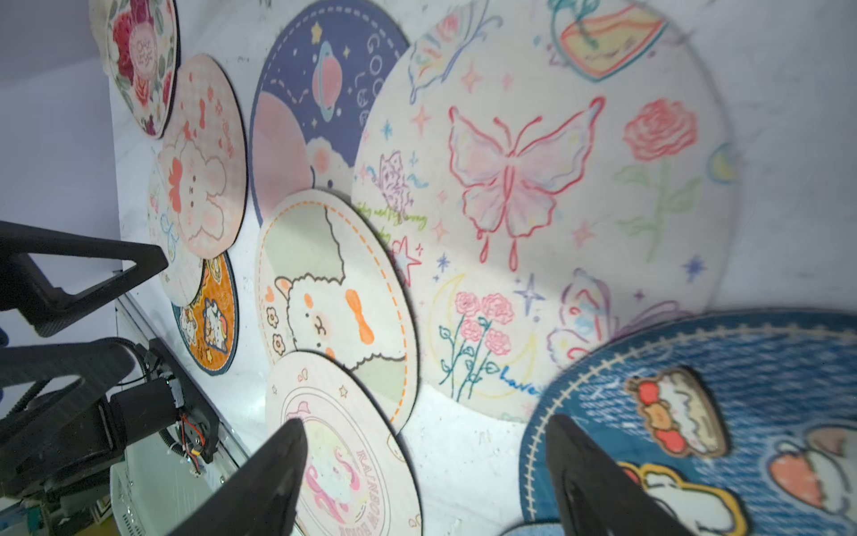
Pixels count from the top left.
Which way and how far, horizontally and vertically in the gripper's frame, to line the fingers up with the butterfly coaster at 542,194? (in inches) It's 2.0 in to the right and 2.1 in up in the gripper's frame.
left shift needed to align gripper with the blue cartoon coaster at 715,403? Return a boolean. False
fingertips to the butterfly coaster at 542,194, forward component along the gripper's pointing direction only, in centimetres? It's 6.8 cm.
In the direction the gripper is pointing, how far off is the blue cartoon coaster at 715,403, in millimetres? 14 mm along the approach axis.
